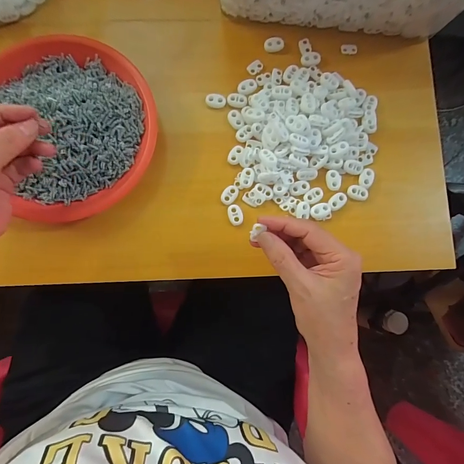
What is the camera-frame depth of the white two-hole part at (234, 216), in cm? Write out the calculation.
Opposite edges: (235, 204), (235, 226)
Actual size parallel to the image plane ≈ 2.3 cm
Size in the image = 226 - 204 = 22 px
Focal length ≈ 310 px
Depth = focal length · actual size / size in the image = 310 · 2.3 / 22 = 32.4 cm
